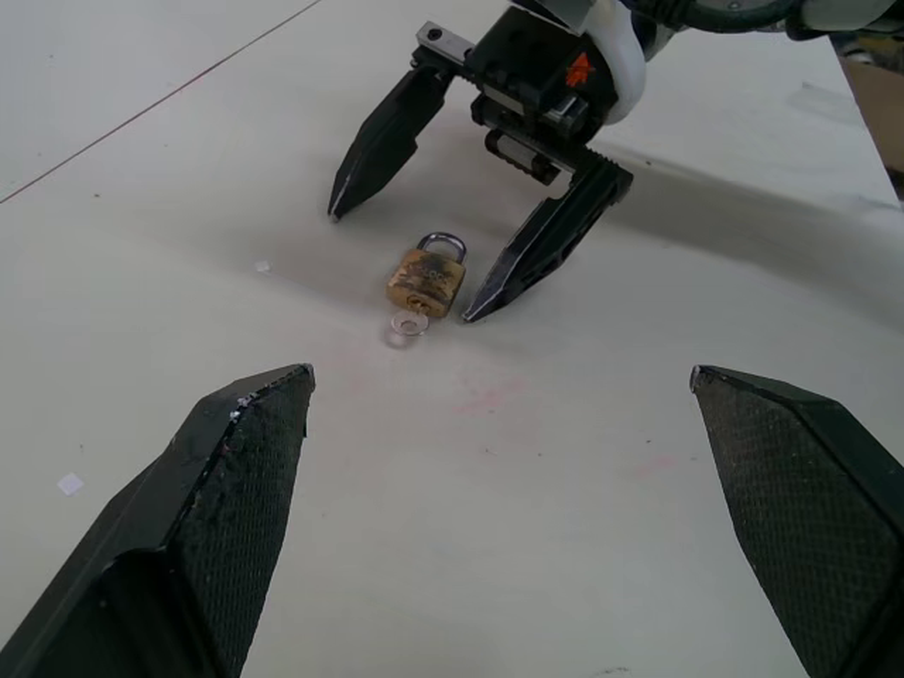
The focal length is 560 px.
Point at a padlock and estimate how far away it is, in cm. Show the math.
Location: (427, 277)
Opposite edges: (403, 259), (460, 288)
Size in pixels = sqrt((460 - 403)^2 + (288 - 259)^2) = 64 px
Real size: about 2.3 cm
Depth = focal length * real size / size in pixels = 560 * 2.3 / 64 = 20.1 cm
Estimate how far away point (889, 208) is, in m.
0.294
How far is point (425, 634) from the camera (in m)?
0.122
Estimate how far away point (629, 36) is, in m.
0.187
